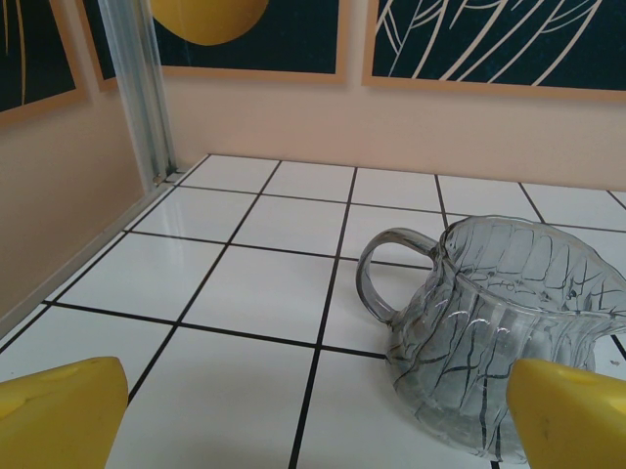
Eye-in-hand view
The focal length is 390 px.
Does pixel (154,359) appear deeper in the image than pixel (154,240)?
no

quick check: pixel (66,48) or pixel (92,445) closer to cam? Tell me briefly.
Pixel (92,445) is the nearer one.

What's the range from the camera to pixel (438,109)? Tell me briefly.
45 cm, roughly.

